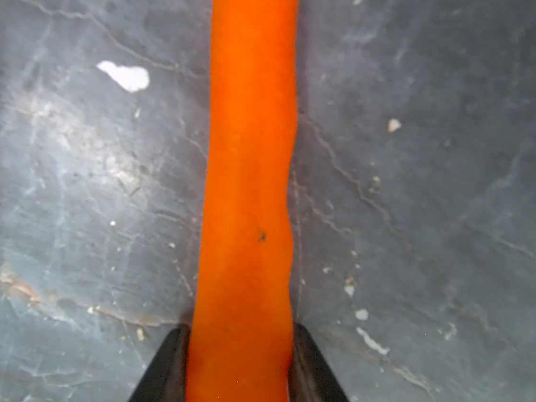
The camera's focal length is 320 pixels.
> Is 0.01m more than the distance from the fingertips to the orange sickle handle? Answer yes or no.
No
